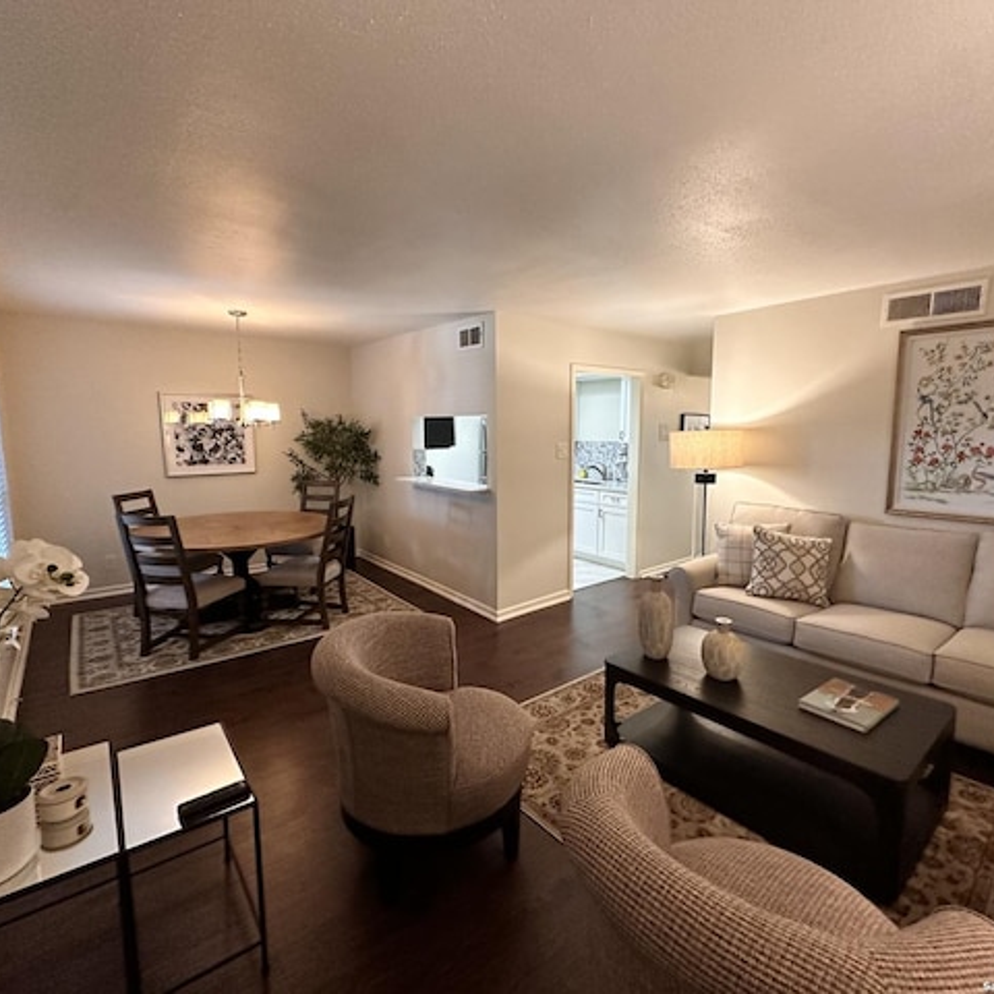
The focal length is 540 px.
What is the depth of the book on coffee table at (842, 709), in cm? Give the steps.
Opposite edges: (808, 691), (886, 718)
Actual span ≈ 31.5 cm
Span in pixels = sqrt((886 - 808)^2 + (718 - 691)^2) = 83 px
Depth = focal length * actual span / span in pixels = 540 * 31.5 / 83 = 204.9 cm
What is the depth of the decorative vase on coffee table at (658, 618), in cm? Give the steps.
Opposite edges: (656, 576), (656, 661)
Actual span ≈ 39.5 cm
Span in pixels = 661 - 576 = 85 px
Depth = focal length * actual span / span in pixels = 540 * 39.5 / 85 = 250.9 cm
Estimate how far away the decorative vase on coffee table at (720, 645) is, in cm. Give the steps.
Opposite edges: (723, 616), (723, 682)
Actual span ≈ 27.7 cm
Span in pixels = 682 - 616 = 66 px
Depth = focal length * actual span / span in pixels = 540 * 27.7 / 66 = 226.6 cm
